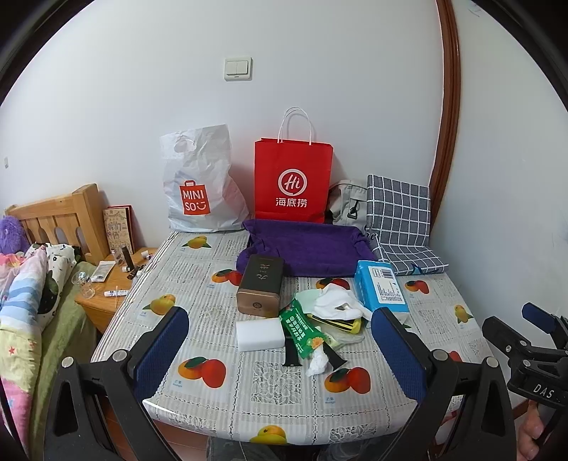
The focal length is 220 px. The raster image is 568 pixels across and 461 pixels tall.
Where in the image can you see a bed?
[32, 294]

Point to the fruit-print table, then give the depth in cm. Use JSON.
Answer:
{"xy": [248, 393], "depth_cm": 28.2}

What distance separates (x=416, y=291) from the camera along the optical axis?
49.2cm

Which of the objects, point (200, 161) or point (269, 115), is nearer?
point (200, 161)

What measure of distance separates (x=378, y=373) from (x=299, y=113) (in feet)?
2.438

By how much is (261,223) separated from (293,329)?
1.238 ft

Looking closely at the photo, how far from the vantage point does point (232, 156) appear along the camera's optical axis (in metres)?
0.697

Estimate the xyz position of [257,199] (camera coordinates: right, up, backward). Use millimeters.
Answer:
(-71, 146, -670)

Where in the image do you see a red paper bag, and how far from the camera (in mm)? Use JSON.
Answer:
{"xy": [293, 181], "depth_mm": 631}

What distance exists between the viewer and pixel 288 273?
1.684ft

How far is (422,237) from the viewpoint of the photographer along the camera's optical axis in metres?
0.644

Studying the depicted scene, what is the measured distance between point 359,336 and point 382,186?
464 mm

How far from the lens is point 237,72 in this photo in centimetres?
52.7

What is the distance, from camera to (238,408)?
25.9cm

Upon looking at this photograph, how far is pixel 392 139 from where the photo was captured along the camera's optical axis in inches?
26.02

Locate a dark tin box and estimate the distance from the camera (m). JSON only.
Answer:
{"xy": [261, 287], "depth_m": 0.399}

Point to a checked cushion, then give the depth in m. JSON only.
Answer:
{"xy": [400, 227], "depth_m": 0.630}

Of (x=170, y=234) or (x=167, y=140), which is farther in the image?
(x=170, y=234)

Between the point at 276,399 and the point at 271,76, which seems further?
the point at 271,76

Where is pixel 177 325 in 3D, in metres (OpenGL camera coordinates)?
(-0.050, -0.038, -0.092)

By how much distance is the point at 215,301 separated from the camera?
1.449ft

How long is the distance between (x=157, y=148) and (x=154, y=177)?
0.389 feet

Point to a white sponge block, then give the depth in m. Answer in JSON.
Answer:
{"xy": [261, 334], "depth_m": 0.349}
